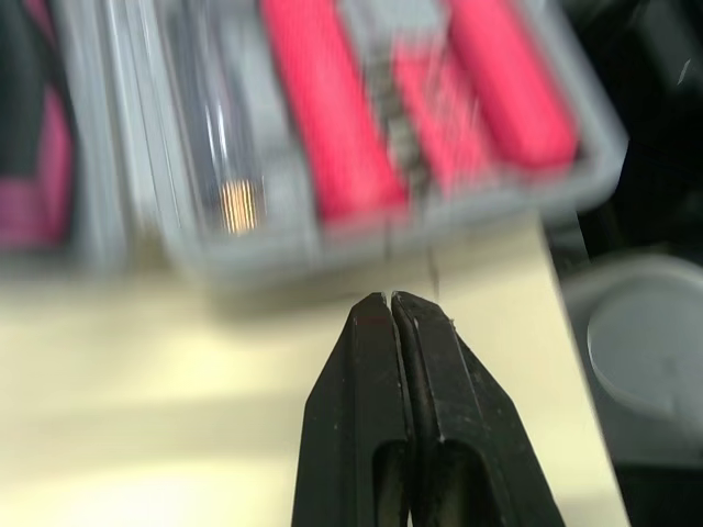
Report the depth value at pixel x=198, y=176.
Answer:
Pixel x=198, y=176 sits about 11.1 cm away.
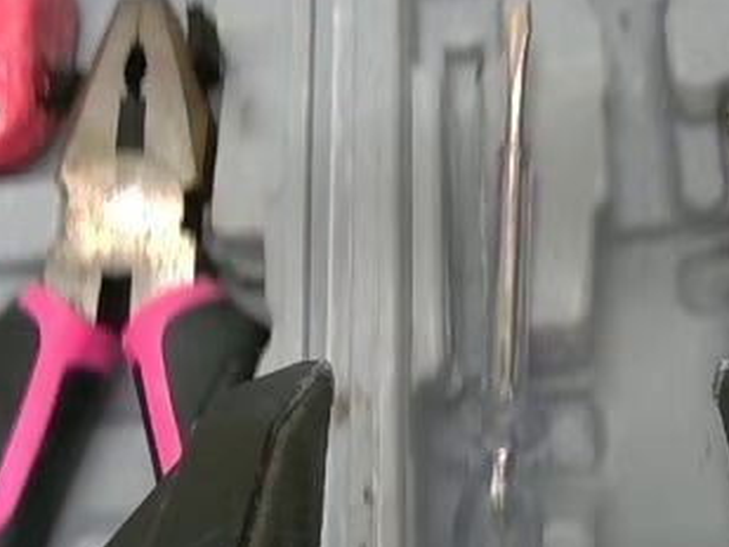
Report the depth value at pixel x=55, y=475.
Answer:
Pixel x=55, y=475 sits about 15.4 cm away.
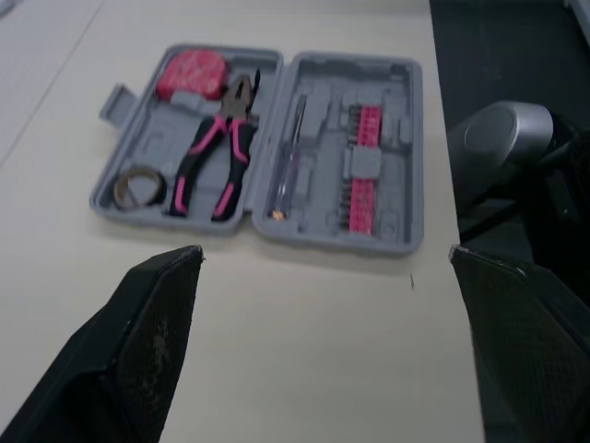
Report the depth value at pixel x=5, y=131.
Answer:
Pixel x=5, y=131 sits about 35.0 cm away.
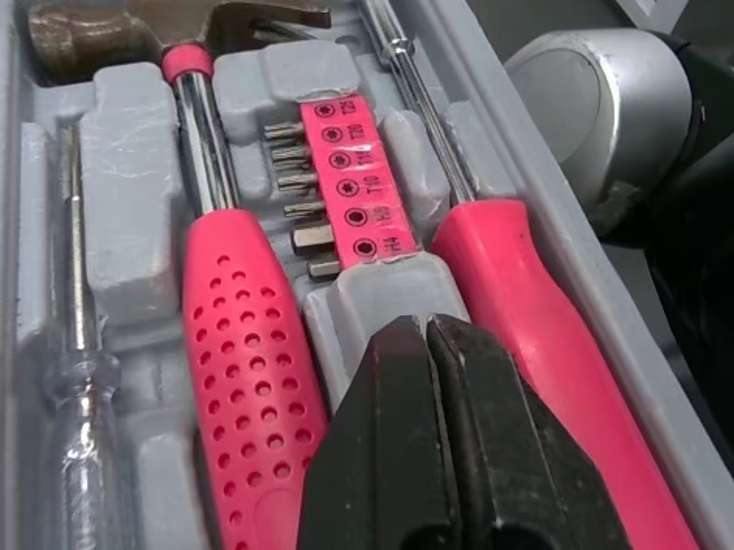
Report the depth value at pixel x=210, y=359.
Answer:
Pixel x=210, y=359 sits about 10.7 cm away.
